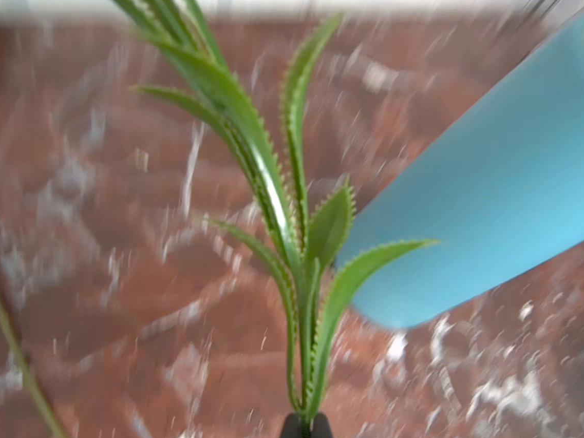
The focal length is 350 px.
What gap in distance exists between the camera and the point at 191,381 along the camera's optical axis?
235 millimetres

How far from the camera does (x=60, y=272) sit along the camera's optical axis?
243 millimetres

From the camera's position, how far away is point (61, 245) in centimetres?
25.1

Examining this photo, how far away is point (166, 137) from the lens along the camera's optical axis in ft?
1.014

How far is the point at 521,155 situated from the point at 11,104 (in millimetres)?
350

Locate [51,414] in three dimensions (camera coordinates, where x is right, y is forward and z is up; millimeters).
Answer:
(-144, 209, -110)

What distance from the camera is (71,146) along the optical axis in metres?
0.283

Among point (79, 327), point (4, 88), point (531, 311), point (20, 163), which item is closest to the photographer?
point (79, 327)

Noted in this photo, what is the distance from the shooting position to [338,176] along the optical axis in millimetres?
341

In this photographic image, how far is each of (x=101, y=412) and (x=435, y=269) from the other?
8.69 inches

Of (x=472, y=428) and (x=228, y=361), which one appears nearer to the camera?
(x=228, y=361)

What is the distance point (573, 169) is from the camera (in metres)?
0.126

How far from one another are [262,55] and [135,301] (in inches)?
10.50

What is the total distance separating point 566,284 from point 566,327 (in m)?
0.049

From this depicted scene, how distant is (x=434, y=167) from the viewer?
7.25 inches

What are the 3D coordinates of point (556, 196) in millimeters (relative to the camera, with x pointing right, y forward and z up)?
(106, 134, 8)

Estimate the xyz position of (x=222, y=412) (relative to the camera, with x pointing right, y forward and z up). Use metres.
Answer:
(-0.047, 0.231, -0.123)

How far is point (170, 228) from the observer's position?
27.6 centimetres

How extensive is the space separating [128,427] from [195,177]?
0.177 metres

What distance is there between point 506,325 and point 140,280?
0.328 meters

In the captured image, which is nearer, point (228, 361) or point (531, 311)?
point (228, 361)

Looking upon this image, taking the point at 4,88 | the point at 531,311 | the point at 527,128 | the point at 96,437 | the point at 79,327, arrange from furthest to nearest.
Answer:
1. the point at 531,311
2. the point at 4,88
3. the point at 79,327
4. the point at 96,437
5. the point at 527,128

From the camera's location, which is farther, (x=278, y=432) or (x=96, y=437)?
(x=278, y=432)
